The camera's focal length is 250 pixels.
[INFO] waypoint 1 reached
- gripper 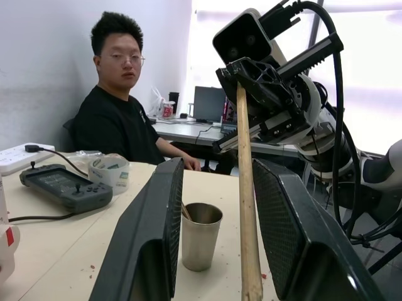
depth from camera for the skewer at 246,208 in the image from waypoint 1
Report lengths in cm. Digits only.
8.5
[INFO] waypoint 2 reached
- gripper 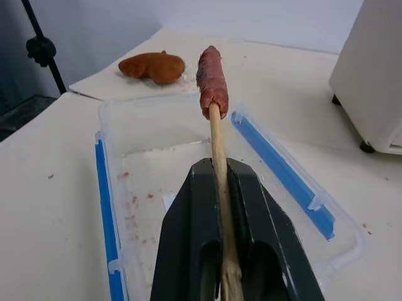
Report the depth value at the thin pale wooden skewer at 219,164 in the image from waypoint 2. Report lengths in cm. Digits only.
8.5
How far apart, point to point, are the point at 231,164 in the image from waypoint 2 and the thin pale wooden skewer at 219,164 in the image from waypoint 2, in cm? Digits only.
0.4
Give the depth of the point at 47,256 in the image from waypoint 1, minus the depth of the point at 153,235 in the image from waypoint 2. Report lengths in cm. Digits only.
15.6
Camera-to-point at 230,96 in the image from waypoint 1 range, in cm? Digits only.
15.8
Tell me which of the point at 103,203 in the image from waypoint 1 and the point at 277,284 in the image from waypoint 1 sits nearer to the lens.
point at 277,284 in the image from waypoint 1
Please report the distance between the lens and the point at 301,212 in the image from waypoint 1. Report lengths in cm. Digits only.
6.5
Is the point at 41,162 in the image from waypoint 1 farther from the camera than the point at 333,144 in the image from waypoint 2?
yes
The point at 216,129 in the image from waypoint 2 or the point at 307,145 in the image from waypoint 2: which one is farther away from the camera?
point at 307,145 in the image from waypoint 2
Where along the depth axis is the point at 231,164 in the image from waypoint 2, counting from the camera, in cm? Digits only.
8.5
